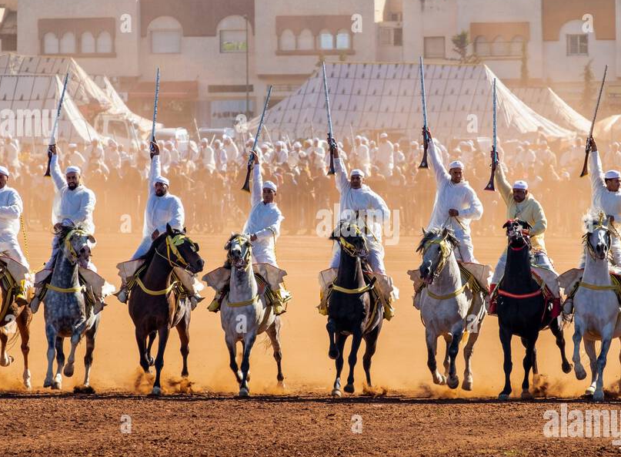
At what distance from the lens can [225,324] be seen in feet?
63.1

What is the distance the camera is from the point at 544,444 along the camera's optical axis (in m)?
15.9

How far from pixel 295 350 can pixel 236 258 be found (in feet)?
14.6

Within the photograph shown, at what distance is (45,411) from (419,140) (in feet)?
108

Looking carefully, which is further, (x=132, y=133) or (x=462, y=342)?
(x=132, y=133)

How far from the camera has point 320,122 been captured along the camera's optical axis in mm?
53148

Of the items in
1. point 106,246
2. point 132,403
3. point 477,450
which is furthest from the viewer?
point 106,246

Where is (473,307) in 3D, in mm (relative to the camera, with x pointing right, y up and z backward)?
(1900, -914, -19487)

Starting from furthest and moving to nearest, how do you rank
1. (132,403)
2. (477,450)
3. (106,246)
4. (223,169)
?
(223,169)
(106,246)
(132,403)
(477,450)

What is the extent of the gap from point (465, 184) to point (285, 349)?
422cm

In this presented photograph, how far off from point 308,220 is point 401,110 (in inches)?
572

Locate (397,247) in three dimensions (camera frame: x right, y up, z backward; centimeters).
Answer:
(191, -42, -3674)

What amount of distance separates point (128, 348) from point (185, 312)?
339 cm

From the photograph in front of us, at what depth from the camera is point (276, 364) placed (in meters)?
21.5

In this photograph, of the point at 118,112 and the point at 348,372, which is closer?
the point at 348,372

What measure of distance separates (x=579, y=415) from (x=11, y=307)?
665cm

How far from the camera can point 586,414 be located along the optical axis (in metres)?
17.2

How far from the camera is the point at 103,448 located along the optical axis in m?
15.9

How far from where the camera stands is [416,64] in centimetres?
5791

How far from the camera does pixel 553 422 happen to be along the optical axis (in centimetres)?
1690

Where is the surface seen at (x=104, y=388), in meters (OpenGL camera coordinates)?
(-2.44, -1.90, -19.93)

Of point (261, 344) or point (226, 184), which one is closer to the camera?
point (261, 344)

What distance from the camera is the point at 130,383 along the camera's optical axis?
66.9 feet
